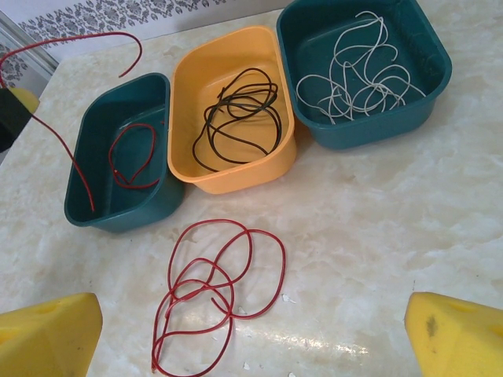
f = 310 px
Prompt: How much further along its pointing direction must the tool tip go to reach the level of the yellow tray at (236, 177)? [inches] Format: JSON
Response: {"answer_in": 10.3}

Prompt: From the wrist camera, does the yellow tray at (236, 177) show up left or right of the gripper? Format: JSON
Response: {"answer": "left"}

